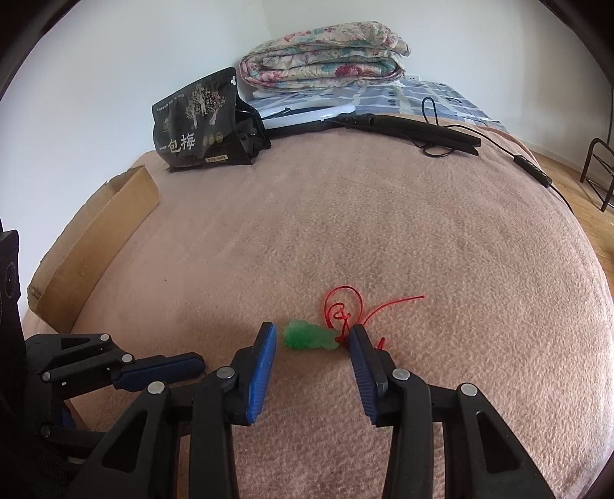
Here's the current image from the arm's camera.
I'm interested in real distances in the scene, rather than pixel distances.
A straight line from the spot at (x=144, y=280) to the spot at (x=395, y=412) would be 229 millimetres long.
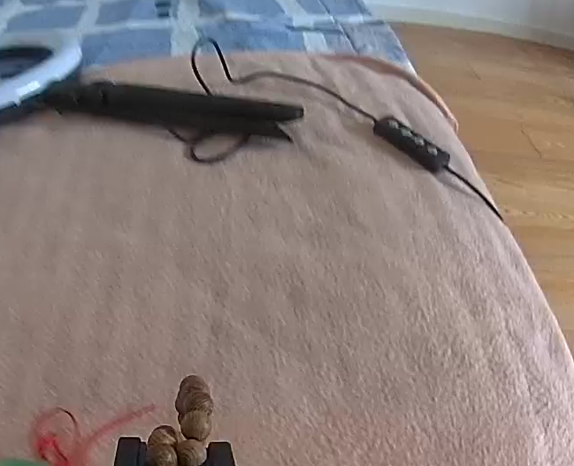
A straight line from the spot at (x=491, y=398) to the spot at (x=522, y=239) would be 714 millimetres long.
